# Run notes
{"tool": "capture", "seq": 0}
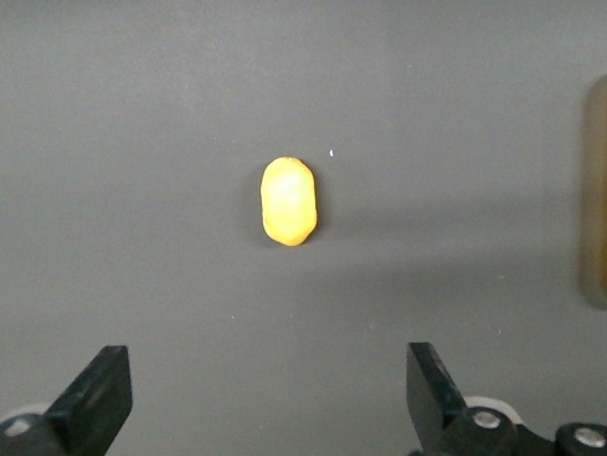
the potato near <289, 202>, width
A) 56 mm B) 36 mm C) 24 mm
A)
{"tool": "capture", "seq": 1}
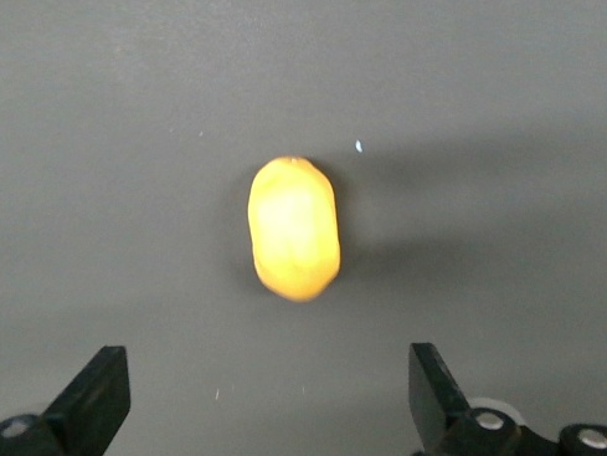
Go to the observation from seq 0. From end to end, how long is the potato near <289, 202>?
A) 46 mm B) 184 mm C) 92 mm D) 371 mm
C)
